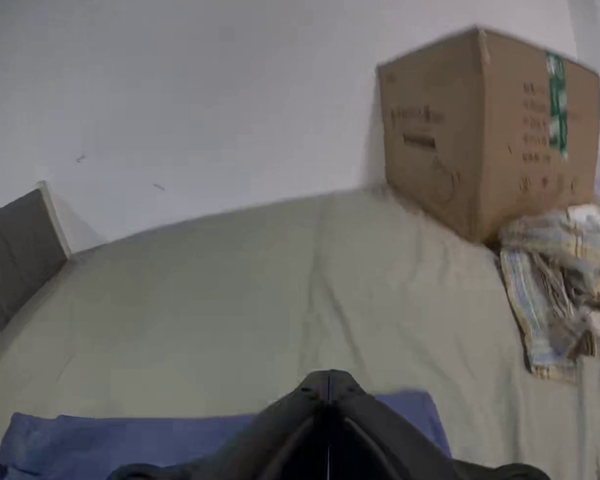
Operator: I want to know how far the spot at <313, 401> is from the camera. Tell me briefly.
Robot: Around 8.2 cm.
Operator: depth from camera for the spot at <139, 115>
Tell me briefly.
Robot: Roughly 89.5 cm.
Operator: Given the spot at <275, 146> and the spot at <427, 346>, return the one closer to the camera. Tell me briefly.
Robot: The spot at <427, 346>, I think.
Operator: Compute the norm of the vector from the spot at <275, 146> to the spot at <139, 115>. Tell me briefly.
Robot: roughly 55.8 cm
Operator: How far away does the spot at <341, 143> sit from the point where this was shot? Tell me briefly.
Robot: The depth is 104.0 cm.
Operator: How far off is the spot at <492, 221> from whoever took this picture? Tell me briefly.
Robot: Somewhere near 54.4 cm.
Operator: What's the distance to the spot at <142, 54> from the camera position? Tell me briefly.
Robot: Depth: 79.8 cm.
